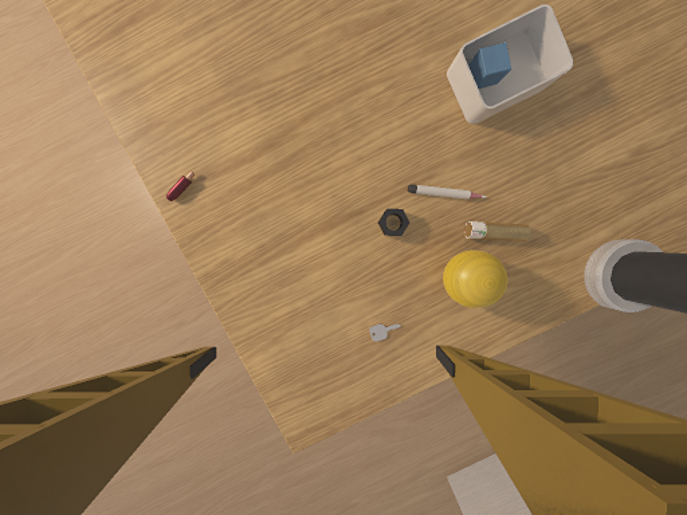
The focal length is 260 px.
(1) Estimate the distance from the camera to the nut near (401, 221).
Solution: 0.323 m, roughly.
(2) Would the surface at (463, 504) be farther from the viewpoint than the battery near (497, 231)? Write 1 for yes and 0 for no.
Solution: 1
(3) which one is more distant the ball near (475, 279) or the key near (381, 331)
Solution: The key, by depth.
